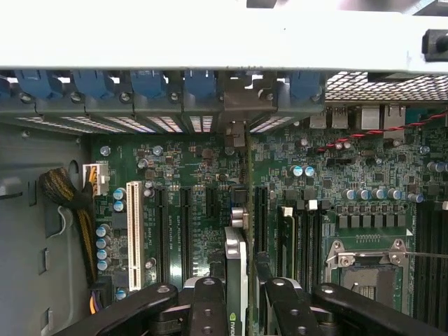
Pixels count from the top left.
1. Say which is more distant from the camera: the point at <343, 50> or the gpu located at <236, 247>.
the gpu located at <236, 247>
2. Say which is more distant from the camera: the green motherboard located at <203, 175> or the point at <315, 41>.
the green motherboard located at <203, 175>
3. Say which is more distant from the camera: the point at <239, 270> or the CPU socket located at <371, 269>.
the CPU socket located at <371, 269>
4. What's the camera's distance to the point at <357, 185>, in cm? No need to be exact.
about 24 cm
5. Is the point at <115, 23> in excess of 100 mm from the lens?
no
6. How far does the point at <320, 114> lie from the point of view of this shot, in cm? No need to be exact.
about 22 cm
